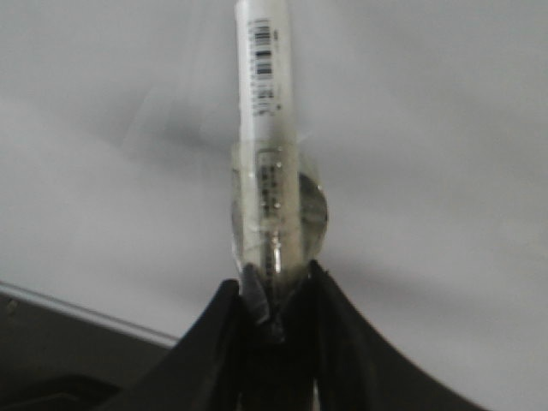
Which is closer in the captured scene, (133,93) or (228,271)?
(133,93)

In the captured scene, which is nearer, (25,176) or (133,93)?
(133,93)

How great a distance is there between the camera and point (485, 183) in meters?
0.149

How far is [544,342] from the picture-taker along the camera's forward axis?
19.2cm

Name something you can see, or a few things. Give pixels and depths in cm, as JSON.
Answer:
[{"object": "pen", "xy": [267, 128], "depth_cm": 10.8}]

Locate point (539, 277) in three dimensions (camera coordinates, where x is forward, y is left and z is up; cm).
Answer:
(16.9, -10.6, -3.3)

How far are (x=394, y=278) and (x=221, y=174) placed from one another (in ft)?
0.300

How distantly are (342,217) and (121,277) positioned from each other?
15.7cm

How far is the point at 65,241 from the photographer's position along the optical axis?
0.828ft

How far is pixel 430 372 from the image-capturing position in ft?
0.771

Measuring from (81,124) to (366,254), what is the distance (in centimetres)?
13.7

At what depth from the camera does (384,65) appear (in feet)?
0.435

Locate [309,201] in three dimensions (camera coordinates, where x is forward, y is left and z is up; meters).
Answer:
(0.122, -0.011, -0.002)

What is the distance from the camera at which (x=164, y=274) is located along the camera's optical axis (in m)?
0.247

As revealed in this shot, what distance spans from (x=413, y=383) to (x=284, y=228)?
0.049 metres

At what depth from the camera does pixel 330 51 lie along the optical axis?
0.442 ft

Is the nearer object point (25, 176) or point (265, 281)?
point (265, 281)

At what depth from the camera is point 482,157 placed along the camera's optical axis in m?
0.143
